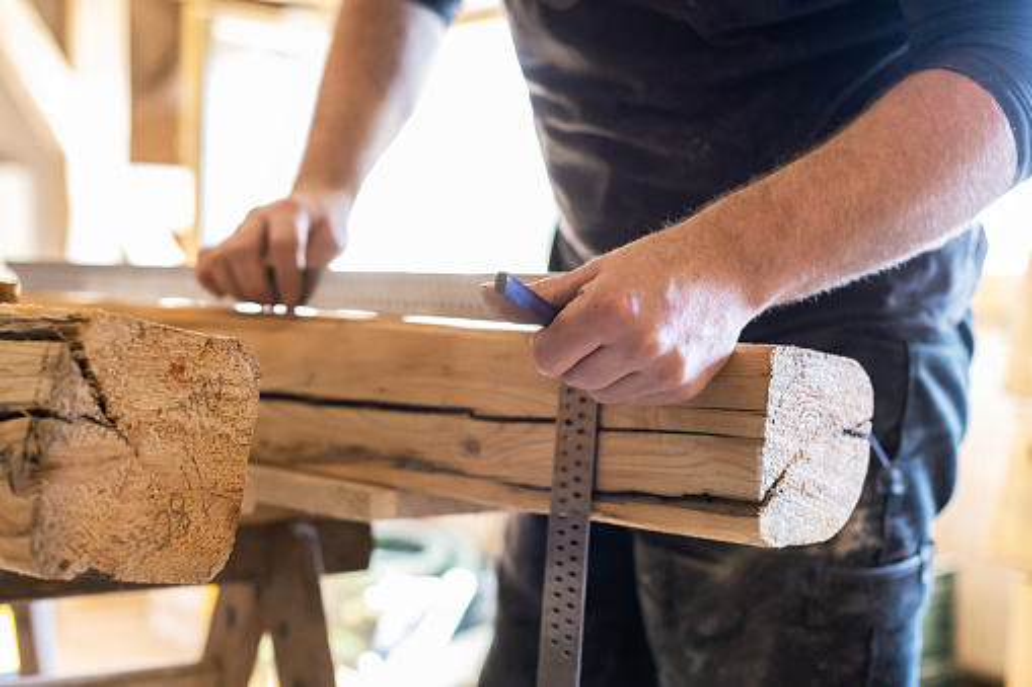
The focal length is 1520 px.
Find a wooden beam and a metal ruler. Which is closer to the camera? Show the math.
Wooden beam: pixel (505, 426), depth ≈ 80.6 cm
Metal ruler: pixel (325, 294), depth ≈ 97.3 cm
Comparison: 80.6 < 97.3
Answer: wooden beam
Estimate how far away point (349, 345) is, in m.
0.888
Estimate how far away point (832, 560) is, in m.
0.826
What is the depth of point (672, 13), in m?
0.874
